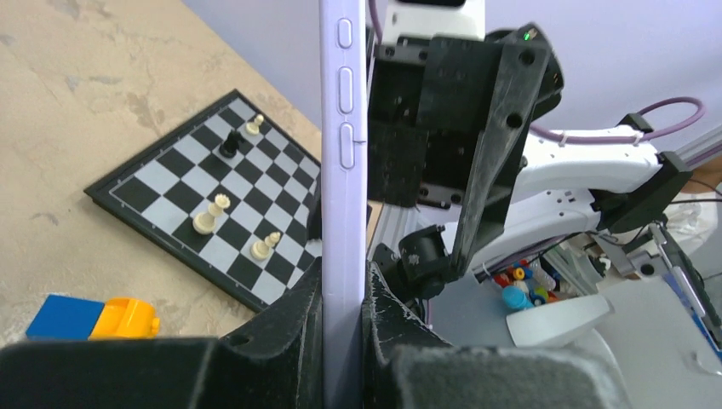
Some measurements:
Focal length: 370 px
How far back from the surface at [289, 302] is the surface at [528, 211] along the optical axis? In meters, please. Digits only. 0.37
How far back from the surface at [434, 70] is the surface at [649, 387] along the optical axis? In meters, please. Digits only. 1.83
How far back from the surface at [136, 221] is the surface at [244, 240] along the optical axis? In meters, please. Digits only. 0.08
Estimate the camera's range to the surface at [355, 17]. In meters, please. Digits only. 0.09
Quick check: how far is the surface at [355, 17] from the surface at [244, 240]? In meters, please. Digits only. 0.40
